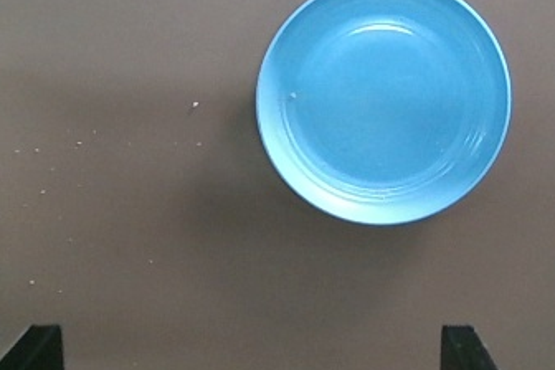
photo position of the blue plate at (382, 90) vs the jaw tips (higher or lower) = higher
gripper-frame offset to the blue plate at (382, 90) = 8.0 cm to the right / 3.6 cm up / 35.6 cm forward
